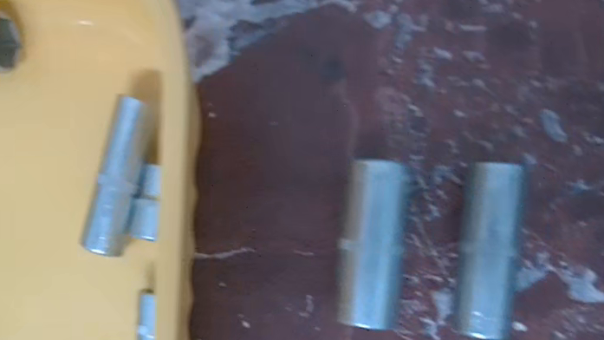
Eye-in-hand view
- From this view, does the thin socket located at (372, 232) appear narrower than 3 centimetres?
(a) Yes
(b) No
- a
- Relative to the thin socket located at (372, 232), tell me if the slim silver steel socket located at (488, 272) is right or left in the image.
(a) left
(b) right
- b
